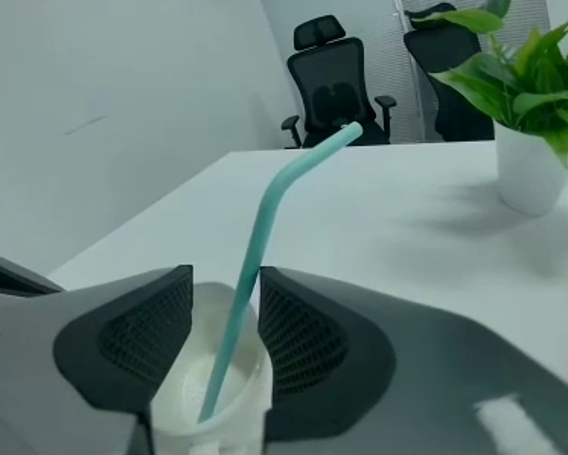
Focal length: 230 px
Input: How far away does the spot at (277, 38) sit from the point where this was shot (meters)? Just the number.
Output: 1.61
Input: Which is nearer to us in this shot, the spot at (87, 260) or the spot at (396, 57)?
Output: spot at (87, 260)
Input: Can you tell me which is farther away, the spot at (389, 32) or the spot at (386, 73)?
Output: spot at (386, 73)
